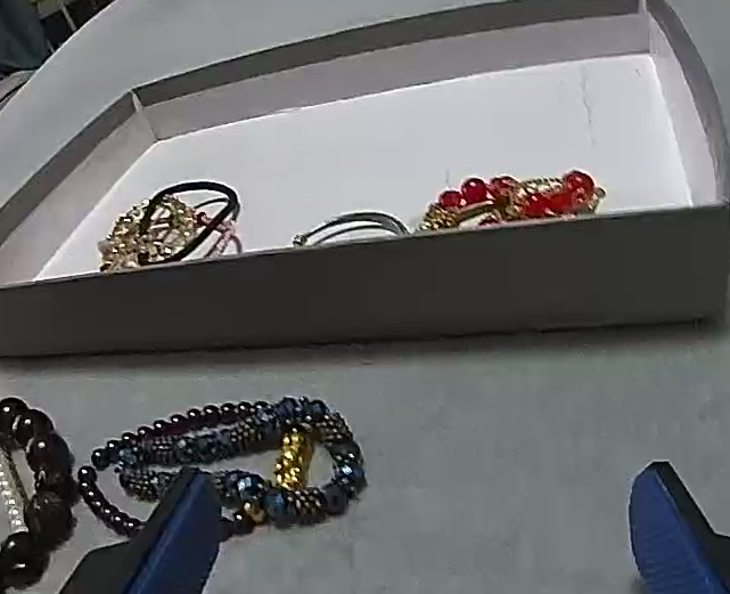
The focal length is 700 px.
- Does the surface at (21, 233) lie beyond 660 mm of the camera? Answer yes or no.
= No
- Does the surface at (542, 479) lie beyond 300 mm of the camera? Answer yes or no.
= No
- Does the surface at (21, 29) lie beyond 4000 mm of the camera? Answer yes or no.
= No
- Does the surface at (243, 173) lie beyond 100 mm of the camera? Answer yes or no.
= Yes
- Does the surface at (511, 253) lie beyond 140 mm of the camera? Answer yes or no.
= Yes
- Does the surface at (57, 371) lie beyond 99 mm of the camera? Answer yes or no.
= Yes
